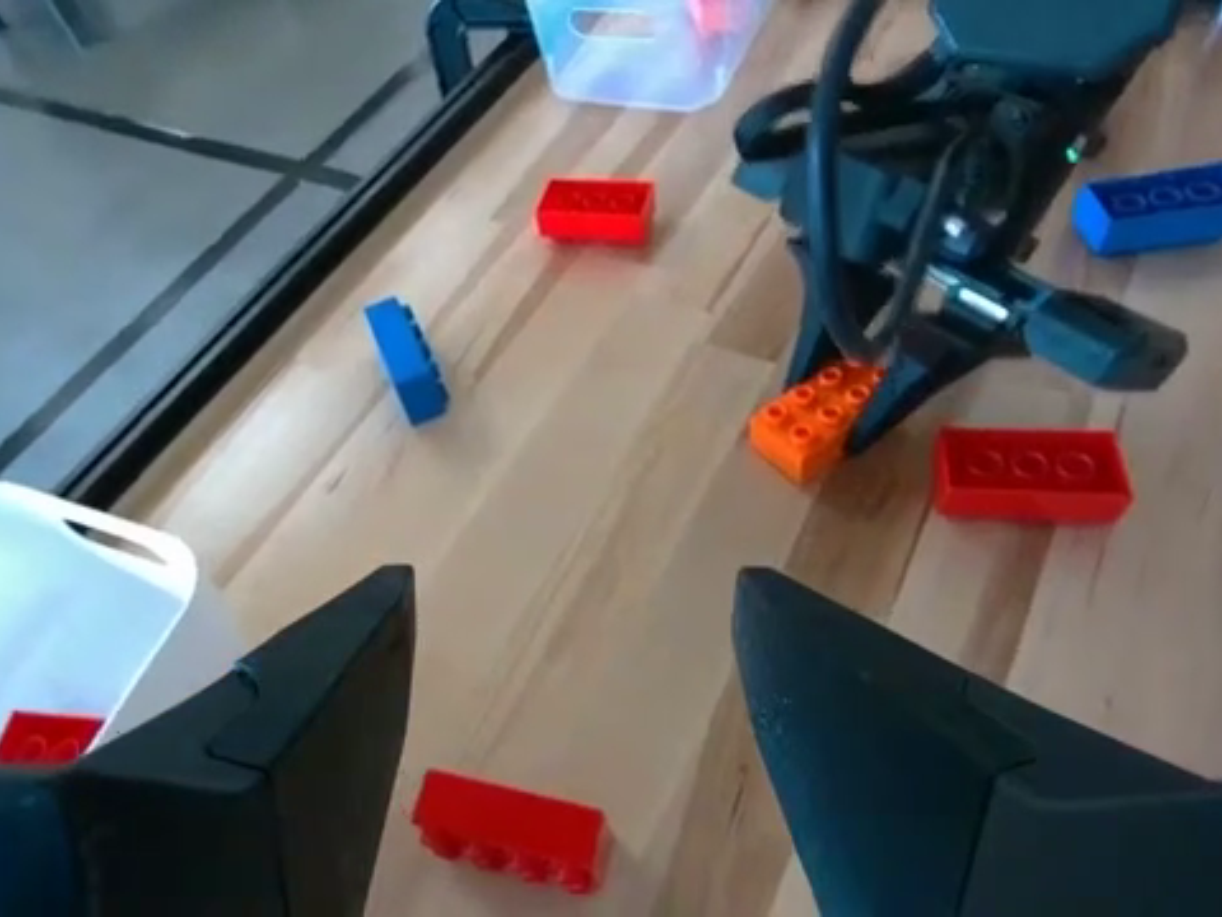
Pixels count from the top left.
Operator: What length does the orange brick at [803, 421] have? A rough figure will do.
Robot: 6 cm.
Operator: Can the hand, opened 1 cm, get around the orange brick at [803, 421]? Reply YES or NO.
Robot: NO.
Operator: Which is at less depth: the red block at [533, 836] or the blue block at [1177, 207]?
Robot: The red block.
